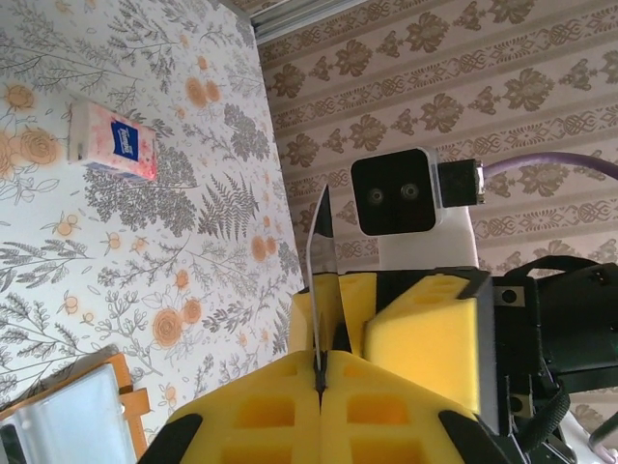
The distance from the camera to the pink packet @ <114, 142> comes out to 0.332 meters.
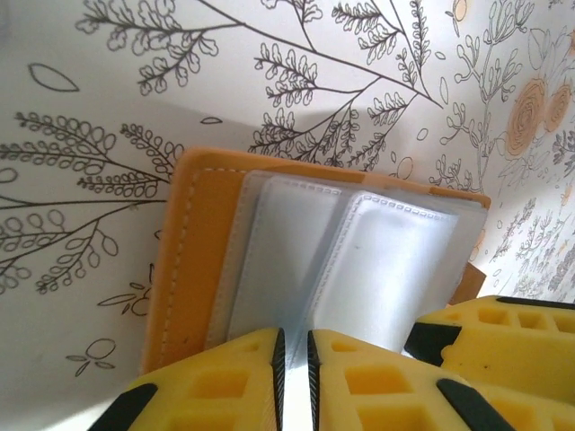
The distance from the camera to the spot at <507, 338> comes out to 0.116 meters.
